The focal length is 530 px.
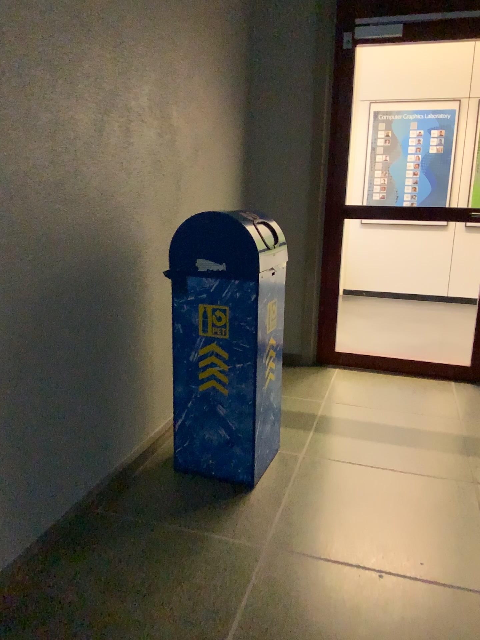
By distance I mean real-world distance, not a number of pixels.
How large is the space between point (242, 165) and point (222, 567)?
8.45 ft

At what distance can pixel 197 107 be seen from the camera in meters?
2.64

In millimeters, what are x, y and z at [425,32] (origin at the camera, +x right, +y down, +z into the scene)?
(1097, -1654, 3127)

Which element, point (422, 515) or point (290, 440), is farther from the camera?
point (290, 440)

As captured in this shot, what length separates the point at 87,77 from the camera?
68.5 inches

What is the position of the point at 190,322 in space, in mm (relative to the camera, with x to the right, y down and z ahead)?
(-193, 38, 2088)

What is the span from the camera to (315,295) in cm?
361

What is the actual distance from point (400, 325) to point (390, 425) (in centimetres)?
204

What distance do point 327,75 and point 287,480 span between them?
2467 mm

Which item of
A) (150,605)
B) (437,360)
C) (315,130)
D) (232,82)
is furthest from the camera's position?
(437,360)

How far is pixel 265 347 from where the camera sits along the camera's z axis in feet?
7.27

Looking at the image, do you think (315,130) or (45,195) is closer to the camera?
(45,195)

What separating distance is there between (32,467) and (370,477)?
135cm

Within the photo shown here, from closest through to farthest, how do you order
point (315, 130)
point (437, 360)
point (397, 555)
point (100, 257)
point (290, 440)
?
1. point (397, 555)
2. point (100, 257)
3. point (290, 440)
4. point (315, 130)
5. point (437, 360)

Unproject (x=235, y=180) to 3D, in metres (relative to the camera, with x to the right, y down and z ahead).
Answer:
(-0.03, -0.86, 3.41)

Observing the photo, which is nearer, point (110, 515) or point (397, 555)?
point (397, 555)

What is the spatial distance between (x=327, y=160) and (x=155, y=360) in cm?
186

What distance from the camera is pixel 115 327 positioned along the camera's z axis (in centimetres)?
208

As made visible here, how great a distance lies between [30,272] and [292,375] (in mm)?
2224

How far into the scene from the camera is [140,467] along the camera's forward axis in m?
2.25

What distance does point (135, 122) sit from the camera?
2.06m

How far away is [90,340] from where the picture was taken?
6.26 feet

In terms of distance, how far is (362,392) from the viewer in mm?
3178
